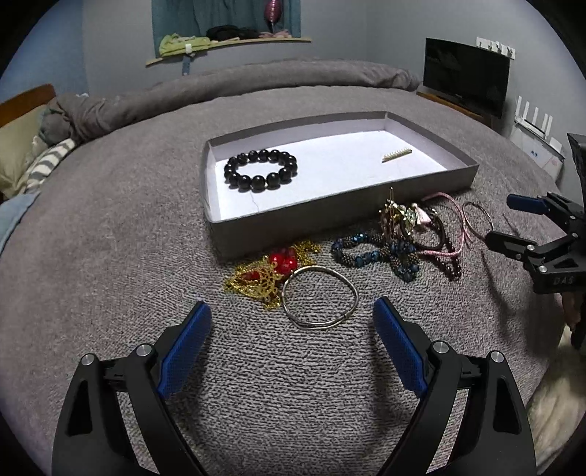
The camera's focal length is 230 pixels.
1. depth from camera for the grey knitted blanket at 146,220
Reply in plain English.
The camera is separated from the grey knitted blanket at 146,220 by 0.199 metres.
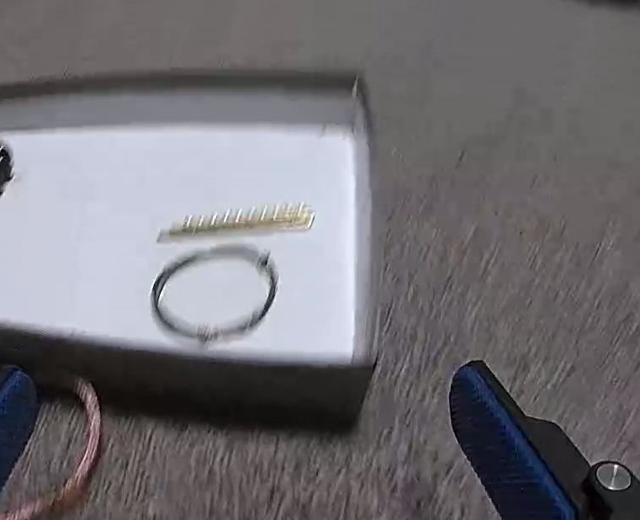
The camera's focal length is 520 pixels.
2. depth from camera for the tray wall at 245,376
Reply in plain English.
The camera is separated from the tray wall at 245,376 by 0.139 metres.
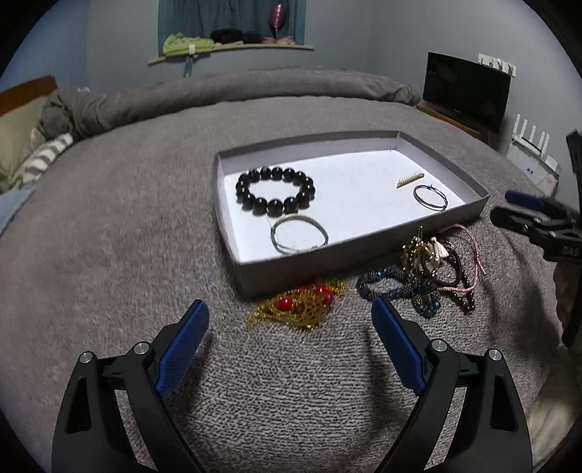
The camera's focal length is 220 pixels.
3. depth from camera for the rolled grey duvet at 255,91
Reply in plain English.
The camera is separated from the rolled grey duvet at 255,91 by 0.655 metres.
